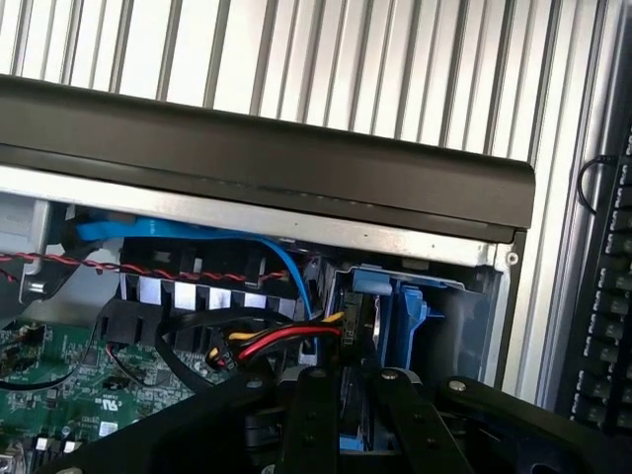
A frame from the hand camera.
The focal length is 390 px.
(1) What's the depth to the disk @ (367, 301)?
[A] 172 mm [B] 51 mm [C] 93 mm [D] 27 mm
Solution: A
(2) Does the spot at pixel (266, 264) lie farther from the camera than the spot at pixel (105, 397)?
[A] Yes [B] No
Solution: B
(3) What depth does the camera see the spot at pixel (357, 274) at?
[A] 288 mm [B] 170 mm
Solution: B
(4) Which is closest to the camera between the spot at pixel (483, 278) and the spot at pixel (420, 105)?
[A] the spot at pixel (483, 278) [B] the spot at pixel (420, 105)
Solution: A
(5) Measure how far the disk @ (367, 301) and the spot at pixel (564, 297) are from each other.
[A] 250 mm [B] 388 mm
Solution: A
(6) How much distance separates the camera from the spot at pixel (564, 297)?
[A] 690 mm [B] 332 mm [C] 160 mm
Solution: B
